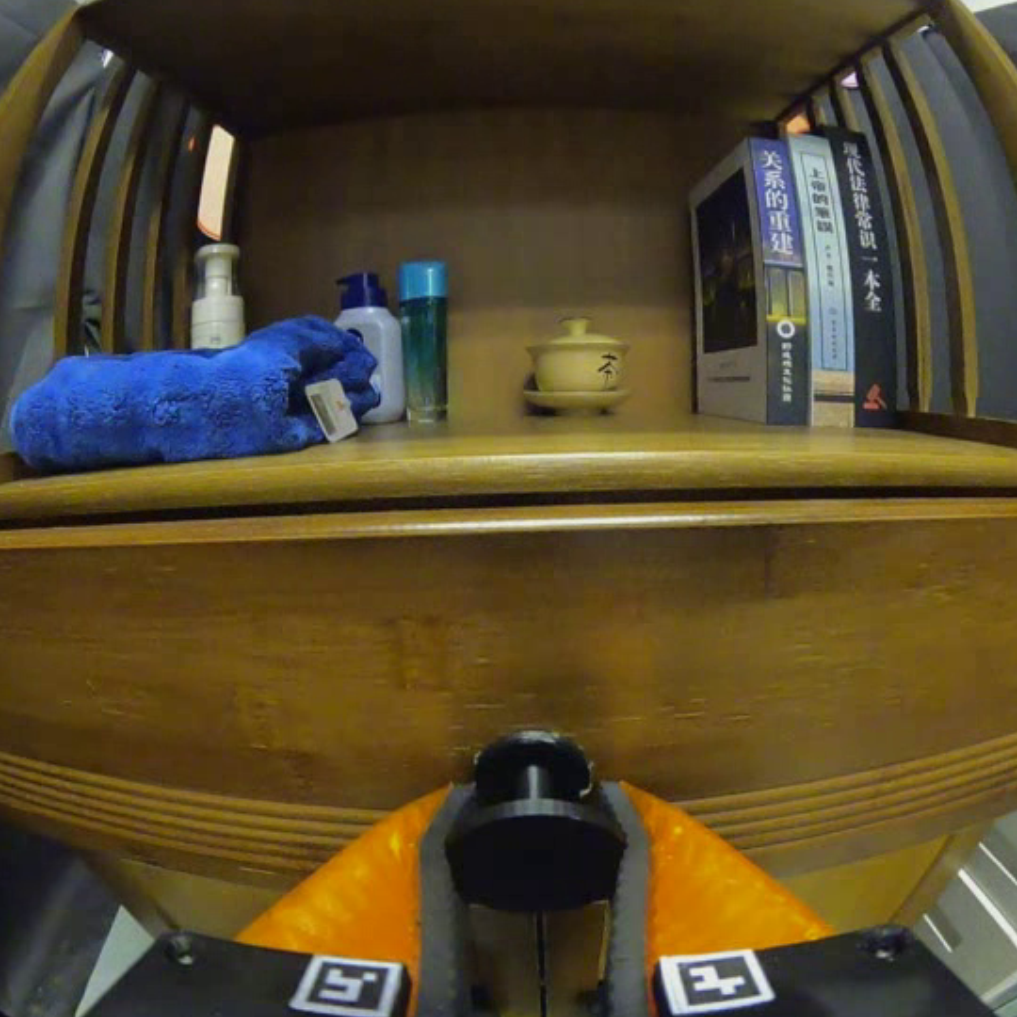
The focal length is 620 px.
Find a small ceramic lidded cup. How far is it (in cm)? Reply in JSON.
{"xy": [577, 364], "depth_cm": 46.6}
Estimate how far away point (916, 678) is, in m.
0.159
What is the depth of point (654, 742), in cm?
15.7
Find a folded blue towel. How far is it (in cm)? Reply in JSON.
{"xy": [185, 402], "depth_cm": 23.0}
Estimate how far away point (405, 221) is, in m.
0.509
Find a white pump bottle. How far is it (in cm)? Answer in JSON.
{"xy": [219, 298], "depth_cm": 42.2}
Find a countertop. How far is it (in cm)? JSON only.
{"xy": [524, 468], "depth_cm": 20.8}
